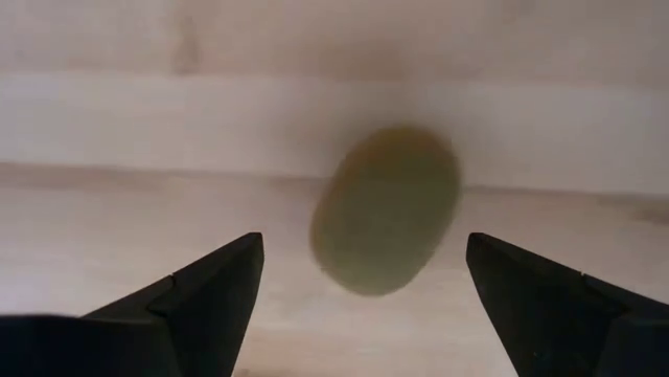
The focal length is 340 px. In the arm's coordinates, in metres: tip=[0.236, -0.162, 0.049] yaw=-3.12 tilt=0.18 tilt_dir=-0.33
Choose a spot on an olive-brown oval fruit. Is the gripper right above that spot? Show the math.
Olive-brown oval fruit: at (387, 205)
Where the gripper would land: (379, 196)
Offset right in the picture: about 0.004 m
Offset up in the picture: about -0.005 m
Picture right, in the arm's axes = (cos(yaw), sin(yaw)) = (cos(-3.12), sin(-3.12)) = (-1.000, -0.022)
Picture up, in the arm's axes = (-sin(yaw), cos(yaw)) = (0.022, -1.000)
Move = offset right * picture right + offset up * picture up = 0.004 * (-1.000, -0.022) + (-0.005) * (0.022, -1.000) = (-0.004, 0.005) m
New position = tip + move = (0.236, -0.162) + (-0.004, 0.005) = (0.232, -0.157) m
Distance to move = sqrt((-0.004)^2 + 0.005^2) = 0.006 m
Lined up (within 0.02 m)? 0.006 < 0.02, so yes
